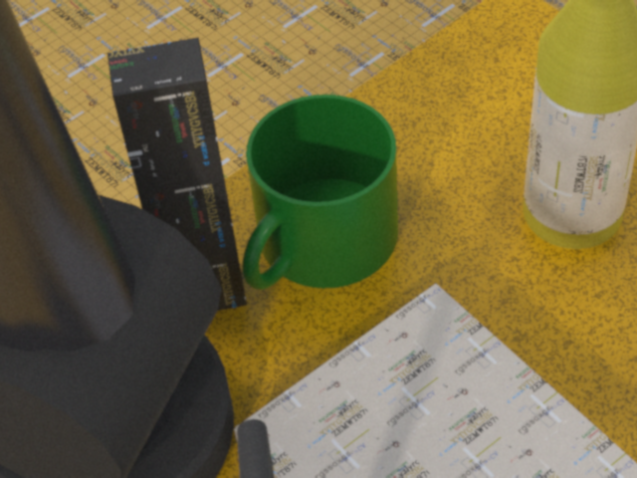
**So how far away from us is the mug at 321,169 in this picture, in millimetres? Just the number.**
862

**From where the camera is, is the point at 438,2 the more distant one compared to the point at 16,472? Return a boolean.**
true

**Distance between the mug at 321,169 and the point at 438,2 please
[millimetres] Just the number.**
1422

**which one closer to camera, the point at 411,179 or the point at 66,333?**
point at 66,333

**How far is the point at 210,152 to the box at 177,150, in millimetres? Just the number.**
18

